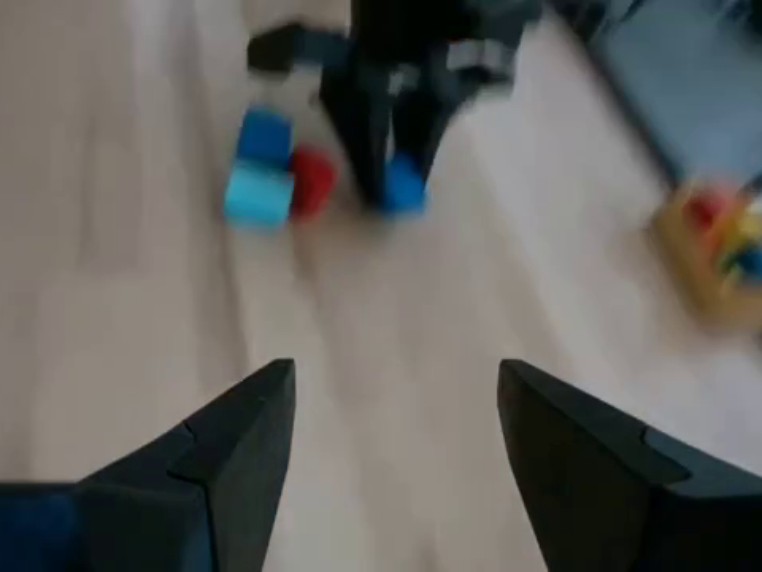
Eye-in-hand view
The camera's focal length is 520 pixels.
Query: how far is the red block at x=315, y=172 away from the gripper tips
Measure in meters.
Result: About 0.229 meters.
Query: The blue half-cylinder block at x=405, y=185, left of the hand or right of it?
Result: Right.
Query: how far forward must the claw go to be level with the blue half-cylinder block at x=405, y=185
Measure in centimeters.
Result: About 24.5 centimeters.
